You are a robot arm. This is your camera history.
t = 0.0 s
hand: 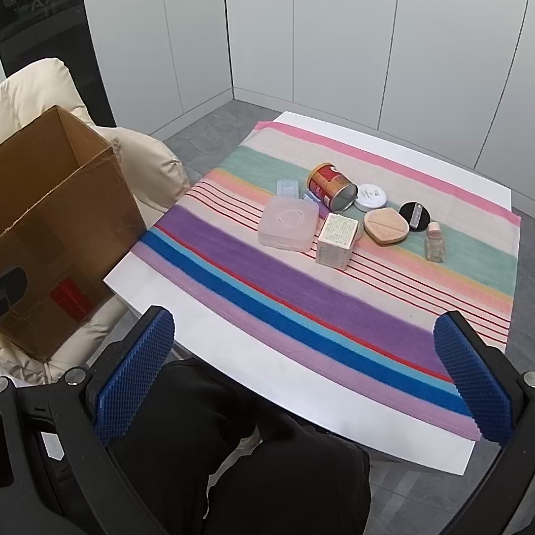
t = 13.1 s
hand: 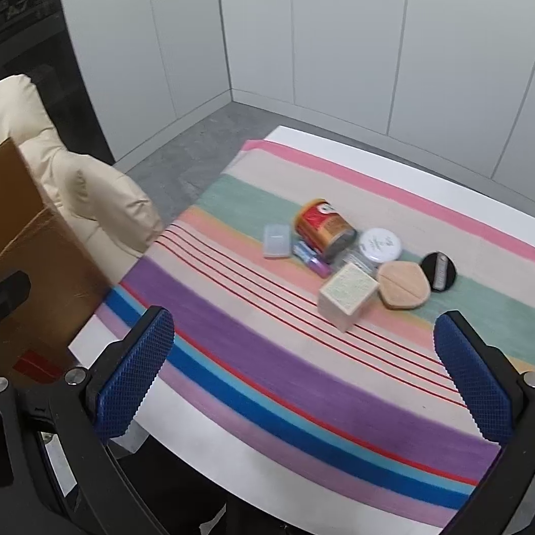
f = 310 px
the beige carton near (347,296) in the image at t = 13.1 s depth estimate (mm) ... 310
